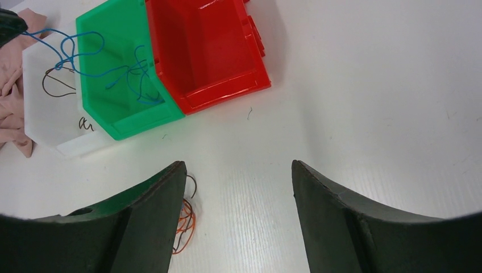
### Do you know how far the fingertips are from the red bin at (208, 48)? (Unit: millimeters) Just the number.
260

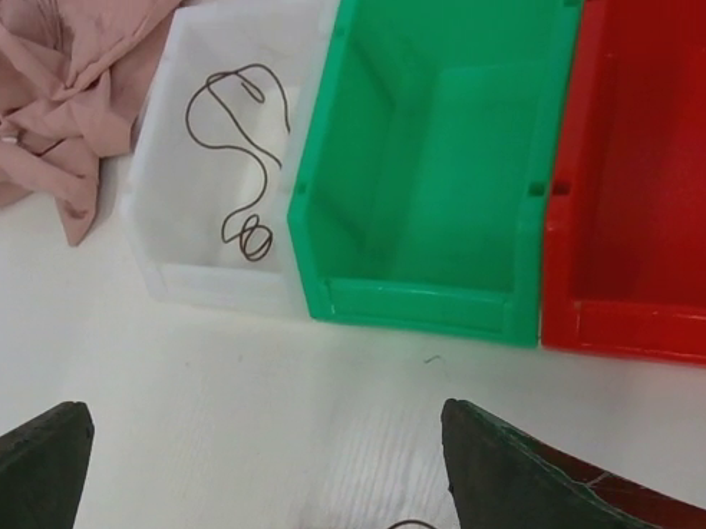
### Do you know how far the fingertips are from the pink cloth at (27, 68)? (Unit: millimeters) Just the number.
446

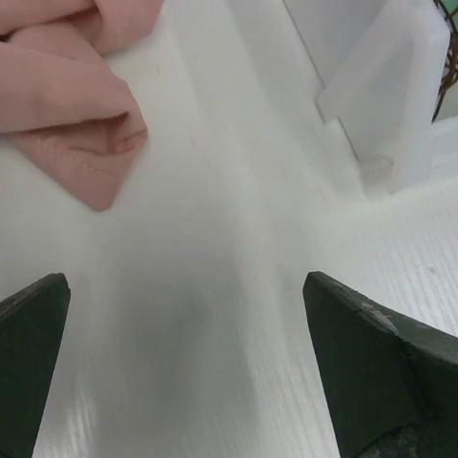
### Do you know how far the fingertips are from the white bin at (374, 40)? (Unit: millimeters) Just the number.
123

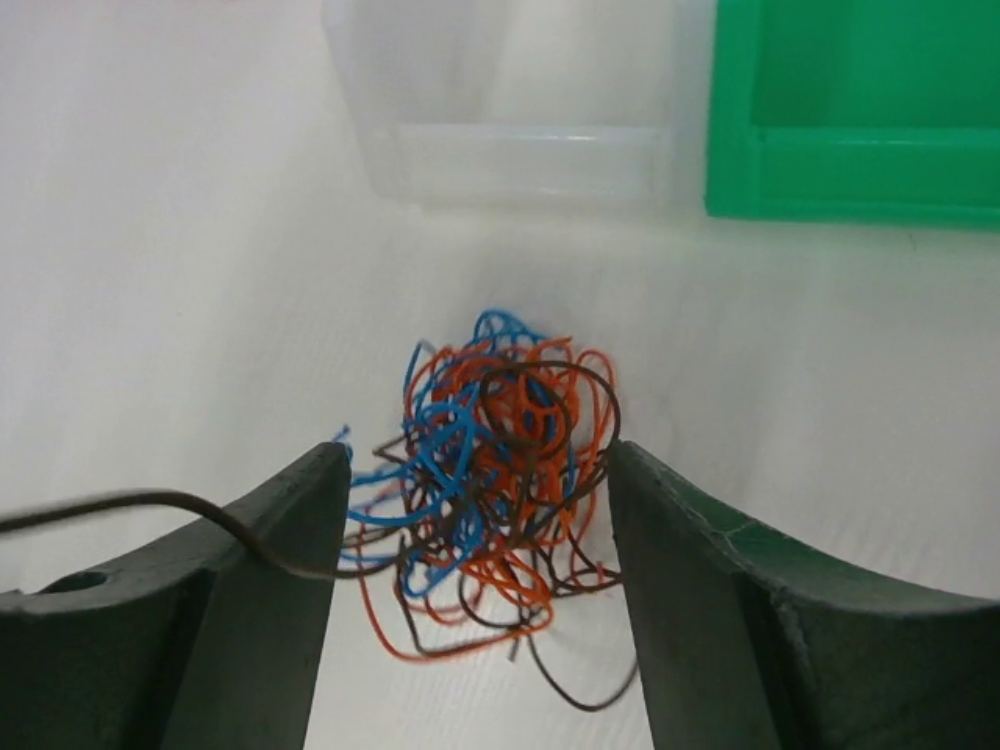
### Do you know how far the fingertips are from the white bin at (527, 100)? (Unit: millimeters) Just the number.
176

